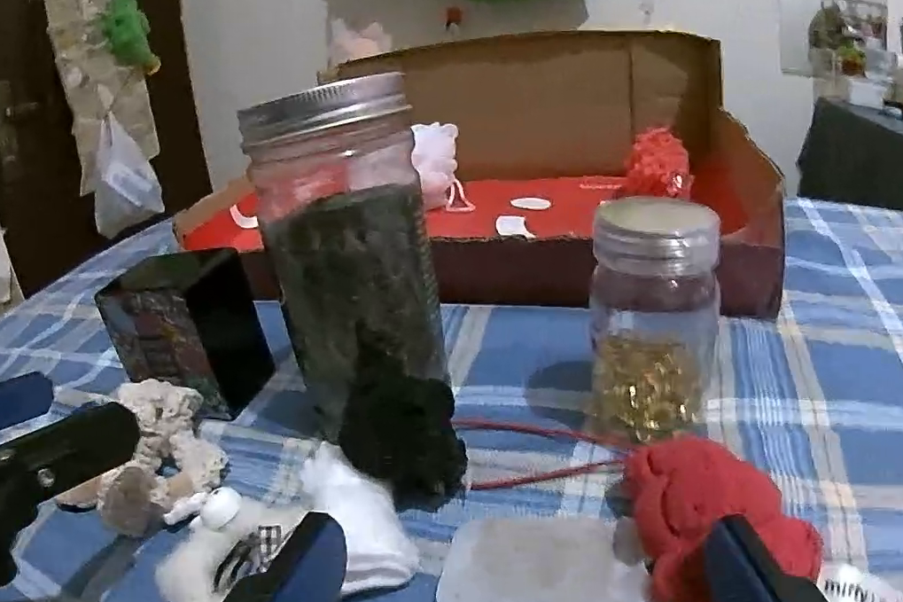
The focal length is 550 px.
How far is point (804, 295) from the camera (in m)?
0.273
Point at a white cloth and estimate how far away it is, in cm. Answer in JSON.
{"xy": [518, 584], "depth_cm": 13.5}
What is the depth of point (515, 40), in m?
0.422
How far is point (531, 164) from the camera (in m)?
0.484
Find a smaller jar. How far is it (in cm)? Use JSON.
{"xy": [657, 248], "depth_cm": 15.1}
